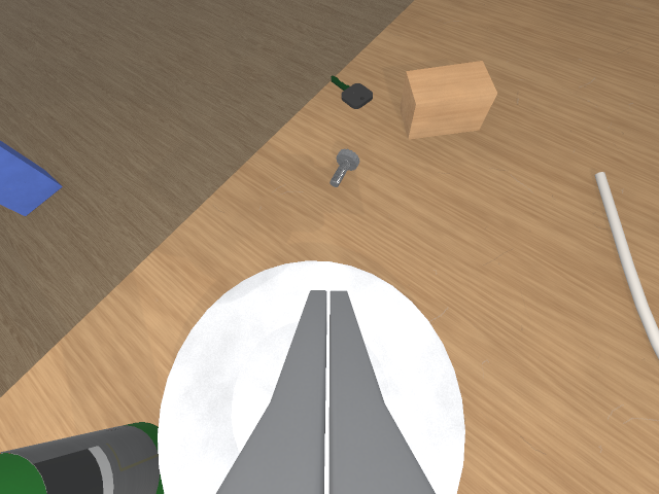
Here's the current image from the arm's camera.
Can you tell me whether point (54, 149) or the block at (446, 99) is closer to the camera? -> The block at (446, 99)
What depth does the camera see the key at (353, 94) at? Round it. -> 28 centimeters
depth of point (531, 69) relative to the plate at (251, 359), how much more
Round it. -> 9 centimeters
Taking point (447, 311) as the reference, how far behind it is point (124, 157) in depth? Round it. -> 135 centimeters
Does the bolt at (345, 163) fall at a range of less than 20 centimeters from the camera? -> No
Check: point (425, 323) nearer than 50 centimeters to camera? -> Yes
